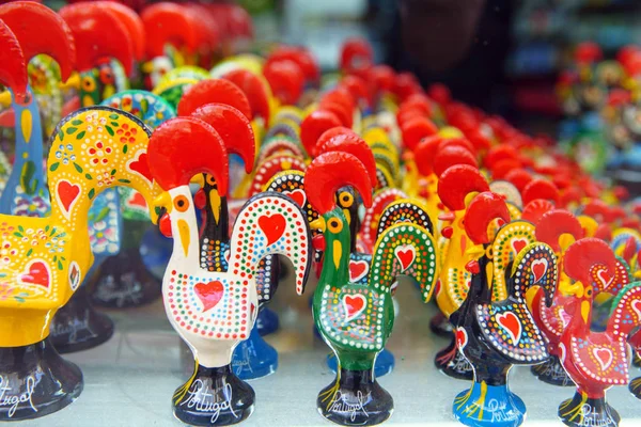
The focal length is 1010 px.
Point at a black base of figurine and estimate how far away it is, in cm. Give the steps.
Position in the image: (124, 282)
Edge pixels: (90, 286), (156, 279)
Apparent size = √((156 − 90)² + (286 − 279)²) = 66 px
Actual size ≈ 2.9 cm
Depth = focal length × actual size ÷ apparent size = 1010 × 2.9 ÷ 66 = 44.4 cm
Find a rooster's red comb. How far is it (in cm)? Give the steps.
Position in the image: (187, 154)
Edge pixels: (150, 144), (228, 163)
Apparent size = √((228 − 150)² + (163 − 144)²) = 80 px
Actual size ≈ 2.6 cm
Depth = focal length × actual size ÷ apparent size = 1010 × 2.6 ÷ 80 = 32.8 cm
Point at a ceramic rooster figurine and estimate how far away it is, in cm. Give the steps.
Position in the image: (217, 211)
Edge pixels: (213, 79), (255, 378)
Apparent size = √((255 − 213)² + (378 − 79)²) = 302 px
Actual size ≈ 10.7 cm
Depth = focal length × actual size ÷ apparent size = 1010 × 10.7 ÷ 302 = 35.8 cm
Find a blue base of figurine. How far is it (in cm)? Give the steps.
Position in the image: (378, 366)
Edge pixels: (327, 362), (395, 363)
Apparent size = √((395 − 327)² + (363 − 362)²) = 68 px
Actual size ≈ 2.7 cm
Depth = focal length × actual size ÷ apparent size = 1010 × 2.7 ÷ 68 = 40.1 cm
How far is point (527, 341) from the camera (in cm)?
34.5
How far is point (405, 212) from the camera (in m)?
0.369
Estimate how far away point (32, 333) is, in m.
0.352
